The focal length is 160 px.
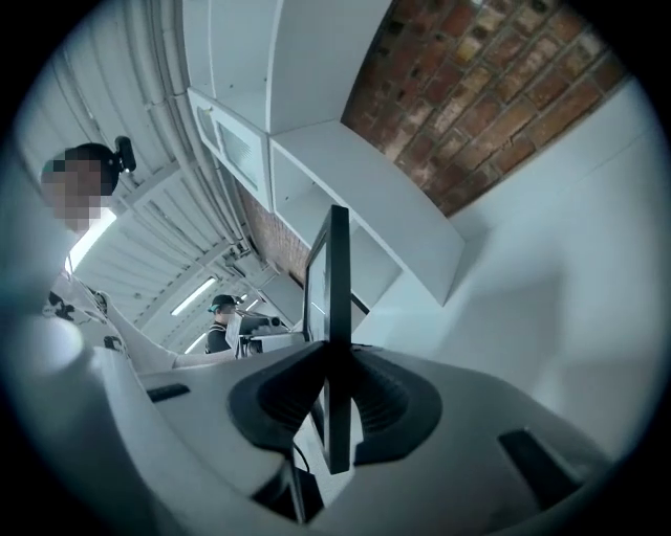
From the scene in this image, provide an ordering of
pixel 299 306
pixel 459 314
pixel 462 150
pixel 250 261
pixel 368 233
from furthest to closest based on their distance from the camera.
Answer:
1. pixel 250 261
2. pixel 299 306
3. pixel 368 233
4. pixel 462 150
5. pixel 459 314

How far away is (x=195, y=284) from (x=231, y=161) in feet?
11.44

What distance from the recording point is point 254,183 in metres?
0.48

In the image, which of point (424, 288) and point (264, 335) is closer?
point (264, 335)

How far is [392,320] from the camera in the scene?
38.8 centimetres

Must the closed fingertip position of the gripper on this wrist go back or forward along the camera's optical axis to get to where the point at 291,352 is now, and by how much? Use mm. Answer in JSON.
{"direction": "back", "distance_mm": 20}

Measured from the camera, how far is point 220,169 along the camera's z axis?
130.2 centimetres

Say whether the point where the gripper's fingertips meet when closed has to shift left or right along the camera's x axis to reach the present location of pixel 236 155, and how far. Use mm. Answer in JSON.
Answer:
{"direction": "left", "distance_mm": 354}

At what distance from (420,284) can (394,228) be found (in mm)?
116

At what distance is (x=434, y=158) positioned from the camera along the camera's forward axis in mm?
350

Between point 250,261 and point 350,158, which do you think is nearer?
point 350,158

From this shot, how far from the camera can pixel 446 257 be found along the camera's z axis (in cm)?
31.4

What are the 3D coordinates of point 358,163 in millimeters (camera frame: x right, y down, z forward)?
(49, -230, 318)

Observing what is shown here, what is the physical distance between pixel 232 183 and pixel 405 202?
6.911 ft

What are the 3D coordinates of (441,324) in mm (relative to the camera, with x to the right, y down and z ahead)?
(191, 106, 245)

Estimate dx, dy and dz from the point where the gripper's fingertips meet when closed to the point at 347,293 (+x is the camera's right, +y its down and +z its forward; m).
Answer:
(0.015, -0.033, 0.005)

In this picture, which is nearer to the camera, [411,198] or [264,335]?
[264,335]

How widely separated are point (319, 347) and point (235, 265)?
13.138 ft

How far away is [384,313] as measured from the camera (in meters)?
0.45

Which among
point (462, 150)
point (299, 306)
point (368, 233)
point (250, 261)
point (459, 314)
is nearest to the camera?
point (459, 314)

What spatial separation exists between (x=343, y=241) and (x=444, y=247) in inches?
12.43

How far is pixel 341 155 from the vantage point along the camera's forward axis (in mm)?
311

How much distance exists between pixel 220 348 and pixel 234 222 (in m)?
1.94

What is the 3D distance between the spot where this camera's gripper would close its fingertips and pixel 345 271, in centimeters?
5.1

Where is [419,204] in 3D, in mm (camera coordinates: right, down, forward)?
(200, -146, 339)

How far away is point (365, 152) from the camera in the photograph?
34.3 cm

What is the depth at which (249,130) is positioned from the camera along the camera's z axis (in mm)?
266
